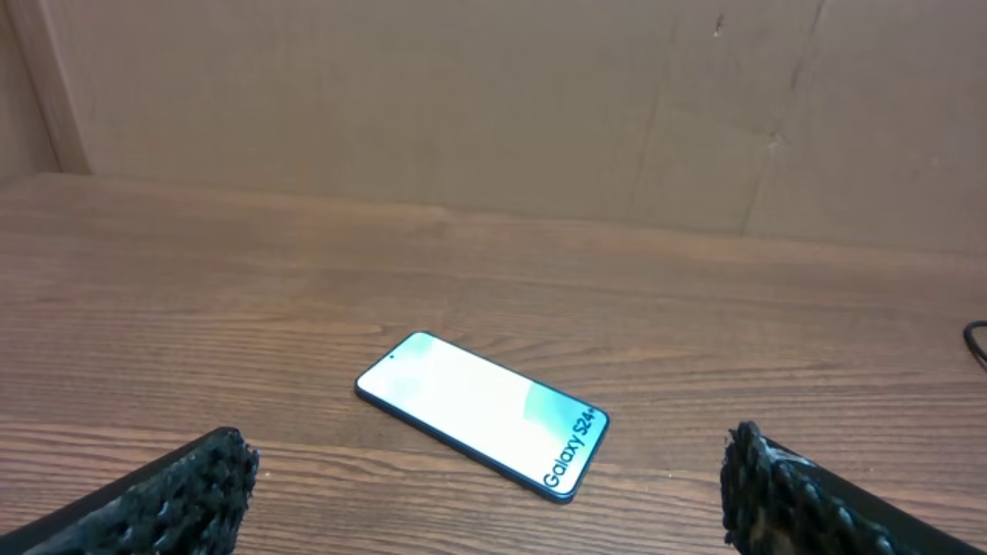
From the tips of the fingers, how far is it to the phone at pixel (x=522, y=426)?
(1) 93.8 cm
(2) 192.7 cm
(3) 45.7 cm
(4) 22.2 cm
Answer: 4
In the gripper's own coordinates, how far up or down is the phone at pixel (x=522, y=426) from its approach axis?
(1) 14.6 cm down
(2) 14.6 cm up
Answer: 1
